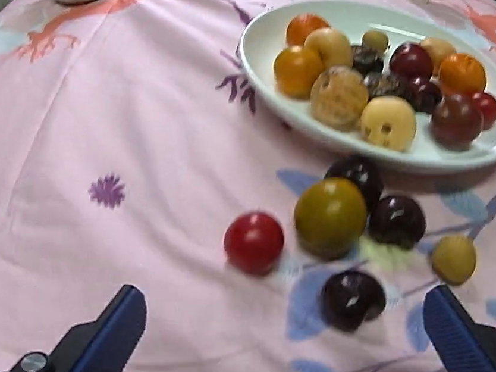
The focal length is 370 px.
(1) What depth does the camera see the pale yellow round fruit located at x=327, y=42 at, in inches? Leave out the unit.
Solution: 10.6
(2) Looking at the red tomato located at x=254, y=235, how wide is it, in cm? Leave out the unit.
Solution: 2.9
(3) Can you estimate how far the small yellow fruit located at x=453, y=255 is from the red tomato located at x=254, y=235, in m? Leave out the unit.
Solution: 0.108
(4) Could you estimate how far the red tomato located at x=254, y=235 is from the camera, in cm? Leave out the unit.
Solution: 17.8
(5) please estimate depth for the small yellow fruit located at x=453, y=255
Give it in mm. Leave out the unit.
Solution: 183
